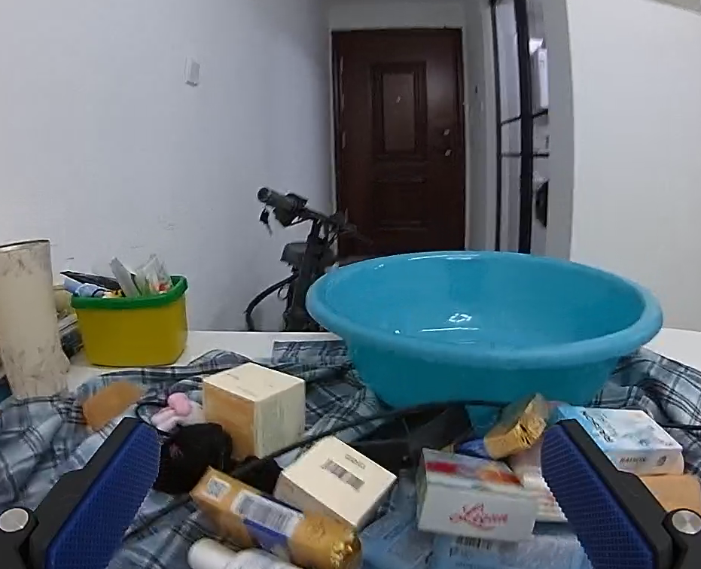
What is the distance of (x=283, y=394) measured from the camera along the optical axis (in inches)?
12.96

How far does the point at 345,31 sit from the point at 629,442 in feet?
13.927

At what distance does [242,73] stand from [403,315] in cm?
152.4

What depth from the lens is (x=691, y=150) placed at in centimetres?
134.3

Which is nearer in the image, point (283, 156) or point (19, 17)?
point (19, 17)

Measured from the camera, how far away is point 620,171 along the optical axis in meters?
1.425

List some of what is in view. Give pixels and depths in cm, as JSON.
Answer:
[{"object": "blue pack", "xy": [506, 567], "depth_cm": 18.9}]

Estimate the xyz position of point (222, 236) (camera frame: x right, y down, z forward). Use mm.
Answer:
(-453, -169, 1590)

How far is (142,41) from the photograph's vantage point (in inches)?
37.70

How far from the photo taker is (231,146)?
5.374ft

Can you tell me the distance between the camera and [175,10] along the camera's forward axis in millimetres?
1089

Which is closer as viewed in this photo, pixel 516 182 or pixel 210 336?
pixel 210 336

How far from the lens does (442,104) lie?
3.826 m

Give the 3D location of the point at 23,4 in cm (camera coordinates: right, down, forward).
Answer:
(-56.5, -48.6, 53.8)

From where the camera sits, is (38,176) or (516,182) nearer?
(38,176)

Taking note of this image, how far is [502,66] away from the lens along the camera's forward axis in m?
2.716

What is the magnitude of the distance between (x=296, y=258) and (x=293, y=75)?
150.5 centimetres

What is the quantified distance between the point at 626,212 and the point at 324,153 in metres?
2.566
